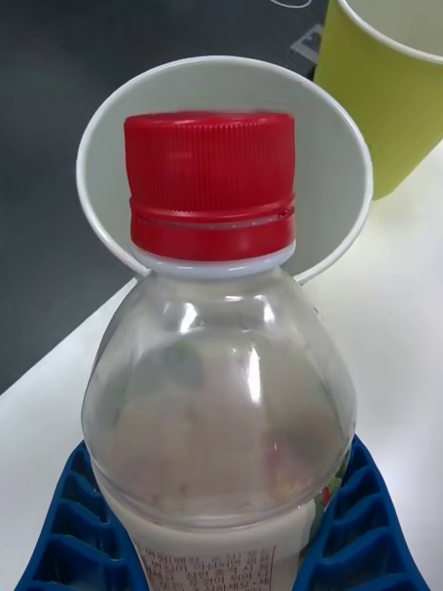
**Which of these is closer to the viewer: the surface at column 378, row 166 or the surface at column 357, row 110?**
surface at column 357, row 110

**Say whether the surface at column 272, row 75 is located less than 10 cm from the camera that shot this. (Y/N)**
N

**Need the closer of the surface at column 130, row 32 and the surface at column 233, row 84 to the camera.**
surface at column 233, row 84

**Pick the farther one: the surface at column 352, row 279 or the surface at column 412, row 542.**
surface at column 352, row 279

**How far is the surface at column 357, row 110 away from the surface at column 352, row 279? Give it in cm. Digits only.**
20.1

